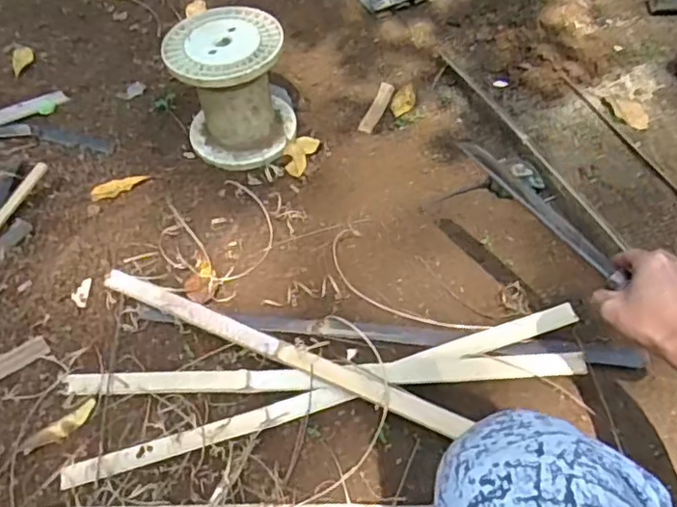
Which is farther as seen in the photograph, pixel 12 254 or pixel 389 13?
pixel 389 13

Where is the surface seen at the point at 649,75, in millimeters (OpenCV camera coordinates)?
(617, -353, 1243)

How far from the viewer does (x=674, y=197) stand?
1029mm

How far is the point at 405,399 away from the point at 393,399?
15mm

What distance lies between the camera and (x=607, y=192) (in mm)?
1044

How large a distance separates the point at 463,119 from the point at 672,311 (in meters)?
0.716

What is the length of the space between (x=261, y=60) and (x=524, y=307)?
1.864ft

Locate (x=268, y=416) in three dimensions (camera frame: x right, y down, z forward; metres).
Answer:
(-0.090, 0.210, 0.805)

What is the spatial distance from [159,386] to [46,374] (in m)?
0.155

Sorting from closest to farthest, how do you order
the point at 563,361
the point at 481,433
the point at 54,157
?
the point at 481,433, the point at 563,361, the point at 54,157

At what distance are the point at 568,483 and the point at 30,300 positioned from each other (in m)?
0.813

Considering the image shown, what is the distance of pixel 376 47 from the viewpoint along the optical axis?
4.464 feet

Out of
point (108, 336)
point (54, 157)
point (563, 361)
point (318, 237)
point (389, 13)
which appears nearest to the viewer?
point (563, 361)

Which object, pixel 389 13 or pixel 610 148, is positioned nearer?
pixel 610 148

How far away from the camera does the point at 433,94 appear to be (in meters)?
1.236

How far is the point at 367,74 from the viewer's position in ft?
4.256

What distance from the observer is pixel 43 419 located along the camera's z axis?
0.817 metres

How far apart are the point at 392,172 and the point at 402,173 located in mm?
19

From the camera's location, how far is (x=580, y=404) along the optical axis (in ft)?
2.626

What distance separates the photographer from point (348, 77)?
1.300 m

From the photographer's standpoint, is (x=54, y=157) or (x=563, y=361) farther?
(x=54, y=157)

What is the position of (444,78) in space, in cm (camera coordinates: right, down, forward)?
(21.3, -35.4, 126.5)

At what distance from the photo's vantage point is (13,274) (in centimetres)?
92.0
